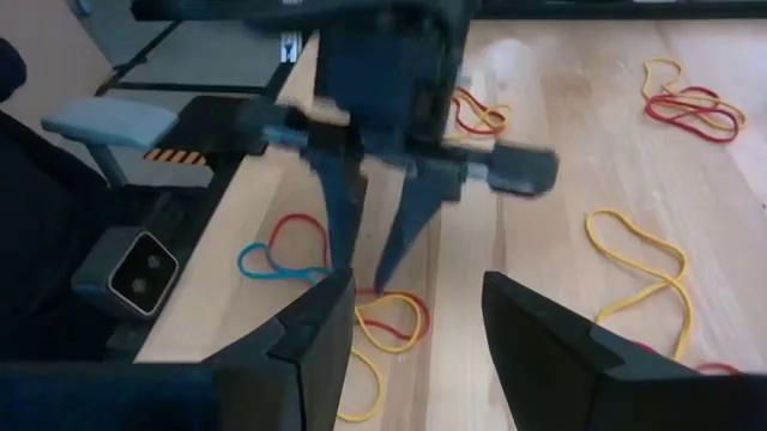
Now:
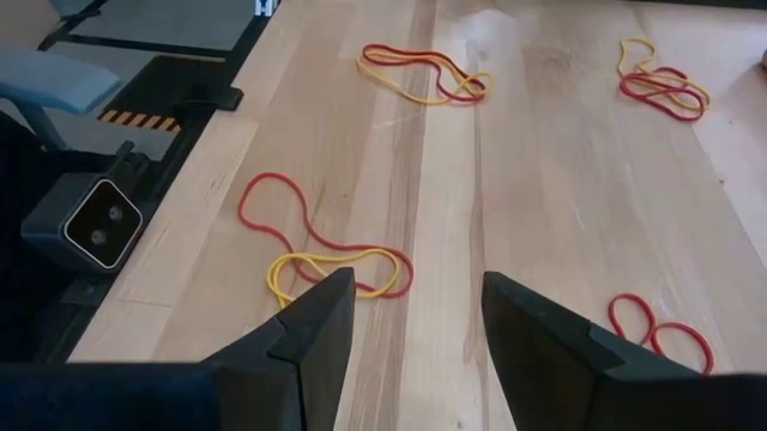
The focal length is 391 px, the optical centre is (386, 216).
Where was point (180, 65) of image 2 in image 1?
[217, 103]
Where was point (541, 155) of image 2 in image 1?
[564, 186]
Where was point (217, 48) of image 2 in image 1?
[252, 85]
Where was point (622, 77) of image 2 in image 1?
[647, 100]
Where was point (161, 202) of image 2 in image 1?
[194, 249]
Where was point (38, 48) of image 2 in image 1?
[95, 94]
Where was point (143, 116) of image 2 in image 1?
[183, 153]
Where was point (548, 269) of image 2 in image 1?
[575, 307]
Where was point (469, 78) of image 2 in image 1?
[488, 110]
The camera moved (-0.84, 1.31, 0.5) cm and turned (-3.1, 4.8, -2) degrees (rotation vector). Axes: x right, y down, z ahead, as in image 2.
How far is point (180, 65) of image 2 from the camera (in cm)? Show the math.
Same point in image 1: (217, 103)
Lens distortion: small
With the camera's turn undone = (217, 103) rotated by (3.1, -4.8, 2) degrees = (178, 68)
Shift in y = 68 - 65 = 3 px, too small to triangulate
Depth by eye ≈ 181.5 cm
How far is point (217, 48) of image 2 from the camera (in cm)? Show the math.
Same point in image 1: (252, 85)
Lens distortion: small
With the camera's turn undone = (252, 85) rotated by (3.1, -4.8, 2) degrees = (216, 51)
Shift in y = 51 - 48 = 3 px, too small to triangulate
Depth by eye ≈ 190.7 cm
